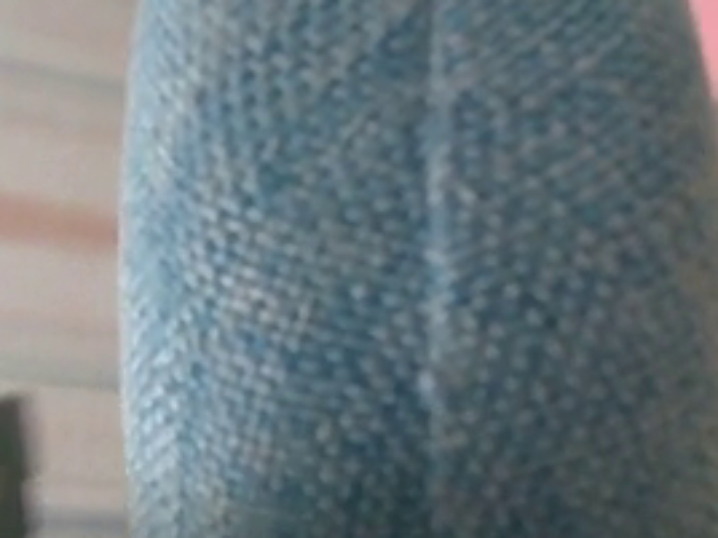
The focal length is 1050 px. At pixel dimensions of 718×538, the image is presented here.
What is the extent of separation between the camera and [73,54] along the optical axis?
80.8 cm

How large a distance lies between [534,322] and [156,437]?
2.1 centimetres

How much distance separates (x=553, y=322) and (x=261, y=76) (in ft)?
0.064

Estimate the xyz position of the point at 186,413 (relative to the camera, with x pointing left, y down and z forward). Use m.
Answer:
(0.009, 0.008, 0.055)

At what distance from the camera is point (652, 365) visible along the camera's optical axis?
5.3 cm

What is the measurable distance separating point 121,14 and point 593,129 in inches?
32.08

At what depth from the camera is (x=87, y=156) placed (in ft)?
2.635

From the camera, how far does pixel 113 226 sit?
2.636ft

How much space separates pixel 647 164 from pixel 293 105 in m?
0.019

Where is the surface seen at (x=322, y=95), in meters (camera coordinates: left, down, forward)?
(0.002, -0.009, 0.054)

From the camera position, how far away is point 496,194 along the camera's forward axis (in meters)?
0.052

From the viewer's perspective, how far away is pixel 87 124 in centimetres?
80.6

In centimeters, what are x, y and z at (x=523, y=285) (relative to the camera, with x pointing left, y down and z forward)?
(-0.8, 0.1, 5.2)

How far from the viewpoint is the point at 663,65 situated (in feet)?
0.185

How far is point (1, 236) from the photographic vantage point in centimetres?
77.7

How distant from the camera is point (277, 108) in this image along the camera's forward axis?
0.054m
